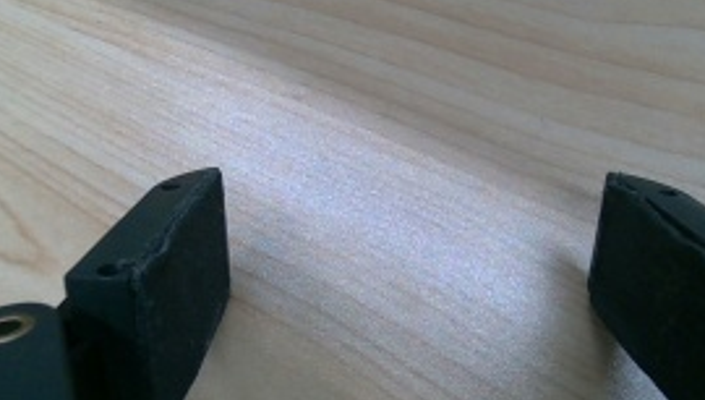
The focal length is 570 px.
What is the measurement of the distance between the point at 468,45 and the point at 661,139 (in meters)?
0.047

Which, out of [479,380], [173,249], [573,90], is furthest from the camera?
[573,90]

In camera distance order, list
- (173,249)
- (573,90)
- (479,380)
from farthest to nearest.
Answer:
(573,90) > (479,380) > (173,249)

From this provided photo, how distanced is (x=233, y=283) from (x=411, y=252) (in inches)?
1.34

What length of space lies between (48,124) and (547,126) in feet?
0.354

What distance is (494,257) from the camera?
10.8 centimetres

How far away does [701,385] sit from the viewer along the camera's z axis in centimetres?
6.7

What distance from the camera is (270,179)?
0.116 meters

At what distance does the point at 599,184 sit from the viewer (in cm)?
11.5

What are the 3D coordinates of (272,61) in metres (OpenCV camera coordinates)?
(-0.018, -0.032, 0.131)

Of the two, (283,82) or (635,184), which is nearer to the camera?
(635,184)

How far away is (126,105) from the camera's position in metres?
0.125

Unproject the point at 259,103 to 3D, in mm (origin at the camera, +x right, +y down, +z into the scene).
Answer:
(-20, -21, 125)

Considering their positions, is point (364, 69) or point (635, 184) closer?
point (635, 184)

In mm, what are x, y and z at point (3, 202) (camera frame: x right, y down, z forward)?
(-70, 1, 115)

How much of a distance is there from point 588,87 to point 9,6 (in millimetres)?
140

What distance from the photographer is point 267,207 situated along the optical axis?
0.372ft

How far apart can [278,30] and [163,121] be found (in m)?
0.035

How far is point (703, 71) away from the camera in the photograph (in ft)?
0.419

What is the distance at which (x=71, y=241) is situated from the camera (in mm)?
111

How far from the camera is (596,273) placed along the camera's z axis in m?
0.099

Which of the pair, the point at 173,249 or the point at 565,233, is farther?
the point at 565,233

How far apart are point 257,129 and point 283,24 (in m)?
0.030
